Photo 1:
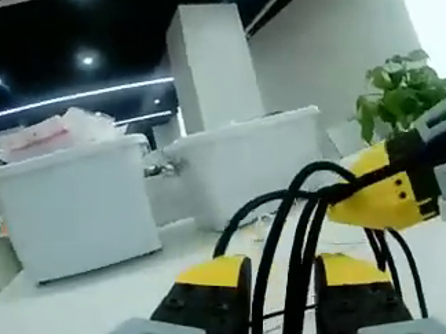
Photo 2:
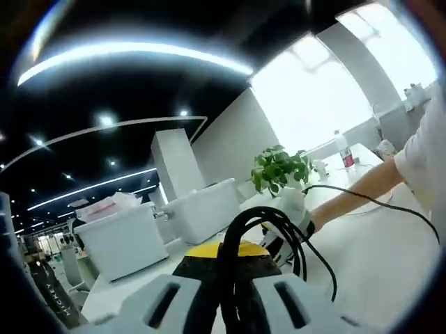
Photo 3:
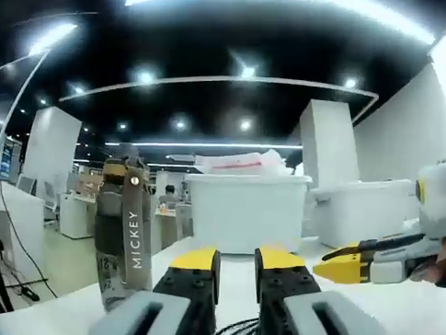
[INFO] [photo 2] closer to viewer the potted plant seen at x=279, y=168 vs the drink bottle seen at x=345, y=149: the drink bottle
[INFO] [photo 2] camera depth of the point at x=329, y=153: 195 centimeters
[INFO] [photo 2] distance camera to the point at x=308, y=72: 181 centimeters
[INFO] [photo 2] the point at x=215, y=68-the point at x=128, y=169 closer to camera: the point at x=215, y=68
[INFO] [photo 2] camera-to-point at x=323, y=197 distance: 51 centimeters
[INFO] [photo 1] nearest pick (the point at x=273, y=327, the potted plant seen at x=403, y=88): the point at x=273, y=327
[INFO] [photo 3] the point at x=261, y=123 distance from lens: 429 centimeters
